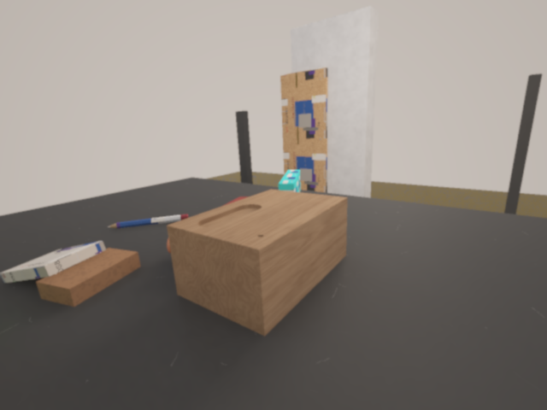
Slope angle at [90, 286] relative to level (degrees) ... 90
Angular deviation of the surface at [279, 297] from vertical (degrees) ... 0
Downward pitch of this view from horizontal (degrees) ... 16
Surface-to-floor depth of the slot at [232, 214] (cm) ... 0.5
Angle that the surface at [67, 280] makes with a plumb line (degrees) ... 90
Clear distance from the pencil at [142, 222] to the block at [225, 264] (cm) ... 18.3
